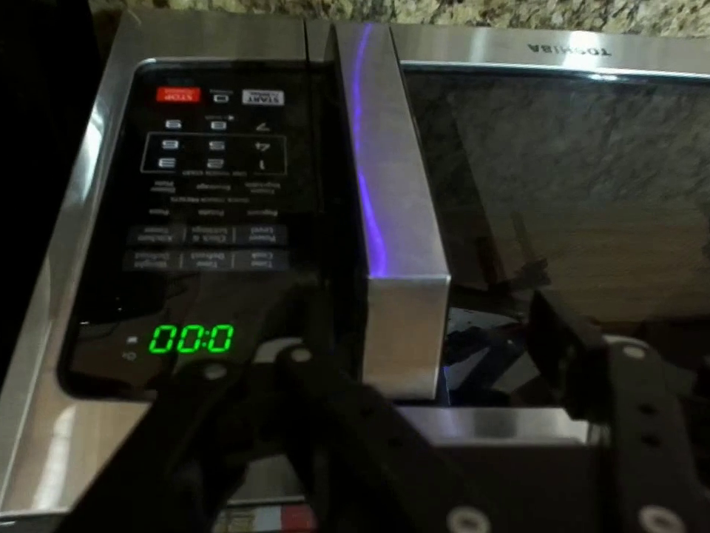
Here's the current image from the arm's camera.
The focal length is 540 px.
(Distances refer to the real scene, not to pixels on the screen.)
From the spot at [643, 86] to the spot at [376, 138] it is 205 mm.
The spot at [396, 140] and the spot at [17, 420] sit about 151 mm from each other.
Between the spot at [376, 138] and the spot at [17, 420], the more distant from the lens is the spot at [376, 138].
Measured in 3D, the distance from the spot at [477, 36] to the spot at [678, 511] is 297 mm.
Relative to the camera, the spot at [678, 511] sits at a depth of 72 mm.
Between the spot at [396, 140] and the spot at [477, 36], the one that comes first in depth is the spot at [396, 140].
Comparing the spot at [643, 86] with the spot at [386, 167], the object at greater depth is the spot at [643, 86].
